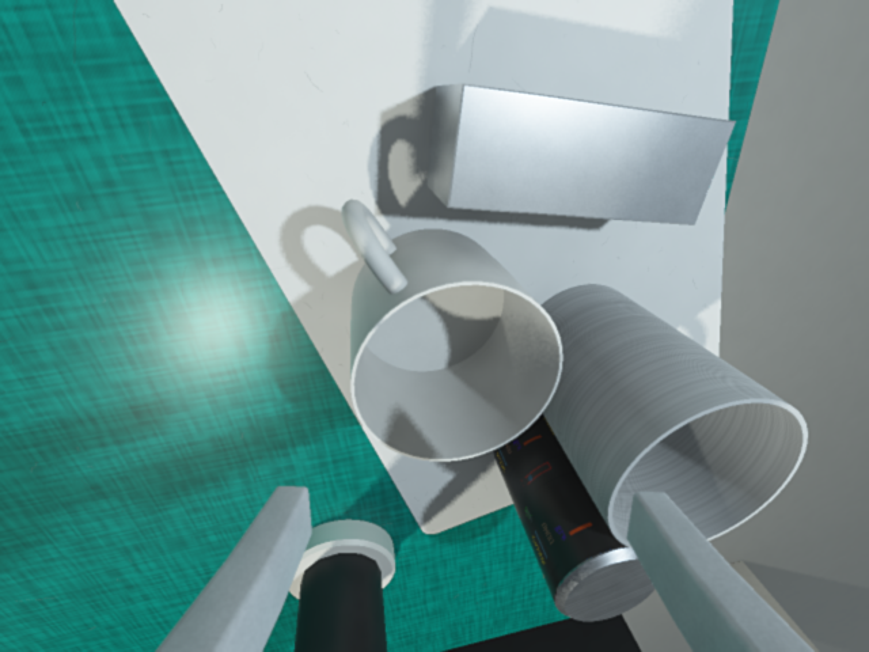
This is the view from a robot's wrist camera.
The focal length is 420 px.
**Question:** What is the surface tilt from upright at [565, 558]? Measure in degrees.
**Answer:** 0

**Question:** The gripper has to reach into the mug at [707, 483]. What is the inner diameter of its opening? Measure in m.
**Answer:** 0.094

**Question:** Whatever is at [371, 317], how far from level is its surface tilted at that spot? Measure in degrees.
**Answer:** 90

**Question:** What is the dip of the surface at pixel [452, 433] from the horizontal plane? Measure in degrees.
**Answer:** 90

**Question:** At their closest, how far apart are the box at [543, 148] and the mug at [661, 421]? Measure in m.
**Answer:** 0.053

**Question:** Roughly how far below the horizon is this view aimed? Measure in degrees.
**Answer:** 59

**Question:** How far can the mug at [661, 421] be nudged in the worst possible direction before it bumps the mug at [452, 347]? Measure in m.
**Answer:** 0.017

